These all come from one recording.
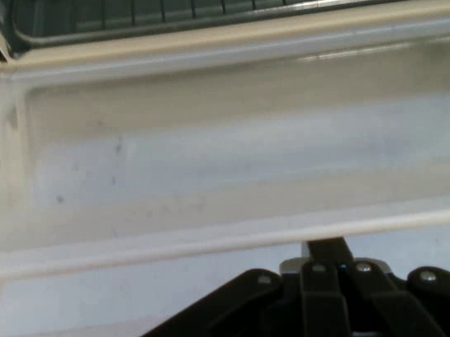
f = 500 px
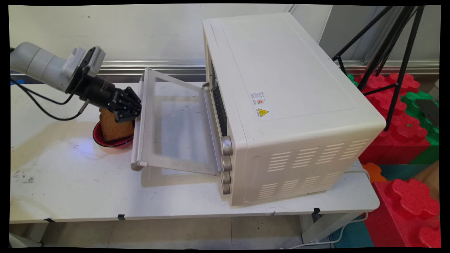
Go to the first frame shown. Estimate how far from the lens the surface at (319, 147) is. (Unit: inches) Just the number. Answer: 15.4
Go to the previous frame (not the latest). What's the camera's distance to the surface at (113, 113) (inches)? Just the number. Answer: 15.6
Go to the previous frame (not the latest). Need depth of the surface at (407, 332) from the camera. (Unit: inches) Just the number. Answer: 4.0
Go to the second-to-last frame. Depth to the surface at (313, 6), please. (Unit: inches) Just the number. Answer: 15.2
